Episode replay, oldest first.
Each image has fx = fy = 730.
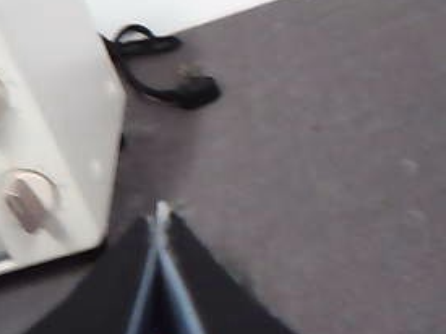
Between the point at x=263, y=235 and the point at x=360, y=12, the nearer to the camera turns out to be the point at x=263, y=235.
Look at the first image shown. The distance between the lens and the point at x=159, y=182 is 57.0 centimeters.
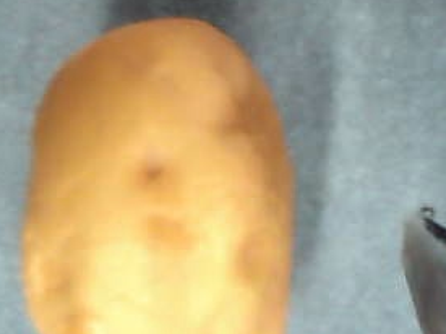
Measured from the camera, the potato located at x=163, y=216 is 15.0 centimeters away.
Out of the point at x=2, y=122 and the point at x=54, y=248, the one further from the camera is the point at x=2, y=122.
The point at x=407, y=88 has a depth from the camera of 19.8 centimeters.
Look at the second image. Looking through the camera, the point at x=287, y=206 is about 16.7 centimeters away.
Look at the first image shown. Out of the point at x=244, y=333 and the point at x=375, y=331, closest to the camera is the point at x=244, y=333.
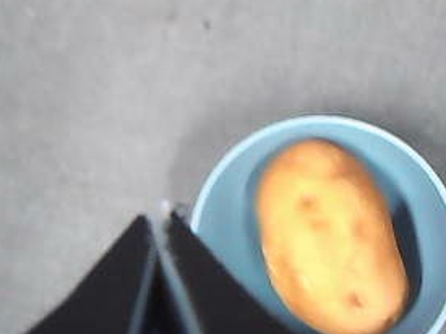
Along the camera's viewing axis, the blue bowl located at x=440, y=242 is 34.6 centimeters out.
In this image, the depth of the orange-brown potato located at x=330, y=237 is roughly 33.7 centimeters.
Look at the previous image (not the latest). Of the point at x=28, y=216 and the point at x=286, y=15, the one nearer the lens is the point at x=28, y=216.
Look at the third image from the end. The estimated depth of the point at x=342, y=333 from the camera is 40.1 centimeters.
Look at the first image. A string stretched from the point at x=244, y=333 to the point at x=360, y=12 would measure 65.9 centimeters.
